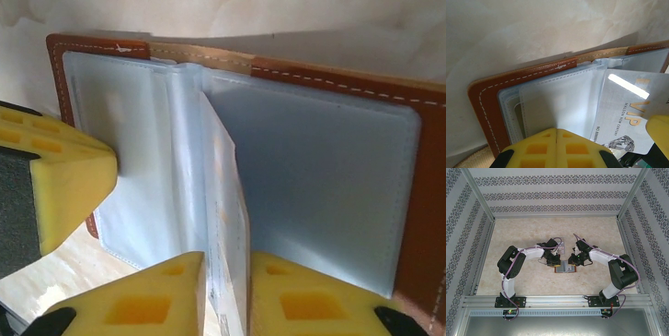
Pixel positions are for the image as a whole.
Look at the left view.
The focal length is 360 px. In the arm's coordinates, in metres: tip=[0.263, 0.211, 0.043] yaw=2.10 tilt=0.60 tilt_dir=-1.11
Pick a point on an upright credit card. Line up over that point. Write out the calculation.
Upright credit card: pixel (225, 201)
Spot straight below the gripper: (277, 211)
Error right in the picture ≈ -0.010 m
Error up in the picture ≈ 0.008 m
Picture right, in the arm's axes = (cos(yaw), sin(yaw)) = (cos(2.10), sin(2.10)) = (-0.505, 0.863)
Picture up, in the arm's axes = (-sin(yaw), cos(yaw)) = (-0.863, -0.505)
Move = error right × picture right + error up × picture up = -0.010 × (-0.505, 0.863) + 0.008 × (-0.863, -0.505) = (-0.002, -0.013) m
Target = tip + move = (0.263, 0.211) + (-0.002, -0.013) = (0.261, 0.198) m
Length of the move = √((-0.002)² + (-0.013)²) = 0.013 m
Lined up before moving (within 0.02 m)? 0.013 < 0.02, so yes
